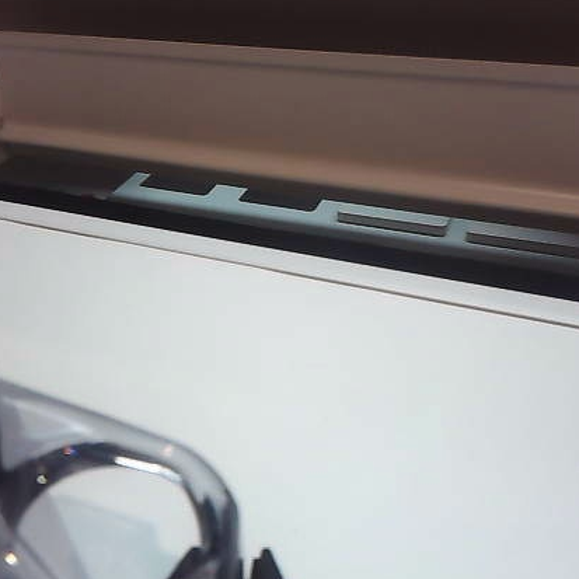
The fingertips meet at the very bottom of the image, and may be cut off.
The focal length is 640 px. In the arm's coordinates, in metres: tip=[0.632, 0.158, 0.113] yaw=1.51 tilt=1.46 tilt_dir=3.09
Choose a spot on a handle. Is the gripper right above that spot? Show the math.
Handle: at (103, 539)
Where the gripper would land: below the image
Offset right in the image ≈ -0.054 m
Offset up in the image ≈ 0.059 m
Image right, in the arm's axes = (cos(yaw), sin(yaw)) = (cos(1.51), sin(1.51)) = (0.061, 0.998)
Image up, in the arm's axes = (-sin(yaw), cos(yaw)) = (-0.998, 0.061)
Move = offset right × image right + offset up × image up = -0.054 × (0.061, 0.998) + 0.059 × (-0.998, 0.061) = (-0.062, -0.050) m
Goal = tip + move = (0.632, 0.158) + (-0.062, -0.050) = (0.570, 0.108) m
Length of the move = √((-0.062)² + (-0.050)²) = 0.080 m
Lined up (within 0.02 m)? 0.080 ≥ 0.02, so no
